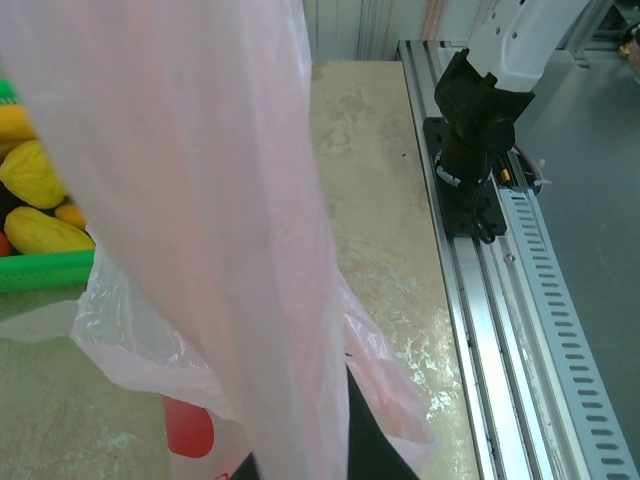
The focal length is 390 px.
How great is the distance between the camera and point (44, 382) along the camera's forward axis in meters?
0.357

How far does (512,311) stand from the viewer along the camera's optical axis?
400 mm

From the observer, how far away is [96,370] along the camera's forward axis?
14.34 inches

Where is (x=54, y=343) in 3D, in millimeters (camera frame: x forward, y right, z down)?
(378, -256, 104)

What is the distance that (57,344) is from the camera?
14.84 inches

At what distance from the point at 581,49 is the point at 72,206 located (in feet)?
2.686

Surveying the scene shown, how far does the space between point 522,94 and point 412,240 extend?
182mm

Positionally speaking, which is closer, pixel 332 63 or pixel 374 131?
pixel 374 131

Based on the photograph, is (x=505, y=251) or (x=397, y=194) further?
(x=397, y=194)

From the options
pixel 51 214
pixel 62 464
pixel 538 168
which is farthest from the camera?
pixel 538 168

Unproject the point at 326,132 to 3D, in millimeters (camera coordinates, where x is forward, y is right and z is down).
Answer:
(548, 15, -147)

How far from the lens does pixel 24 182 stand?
0.402 metres

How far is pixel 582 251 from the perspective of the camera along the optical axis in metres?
0.441

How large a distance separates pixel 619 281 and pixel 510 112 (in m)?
0.225

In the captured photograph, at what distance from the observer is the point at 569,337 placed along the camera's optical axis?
1.261 ft

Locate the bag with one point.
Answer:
(200, 200)

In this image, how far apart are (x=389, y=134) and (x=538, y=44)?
0.769 ft

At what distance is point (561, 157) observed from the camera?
0.524 m
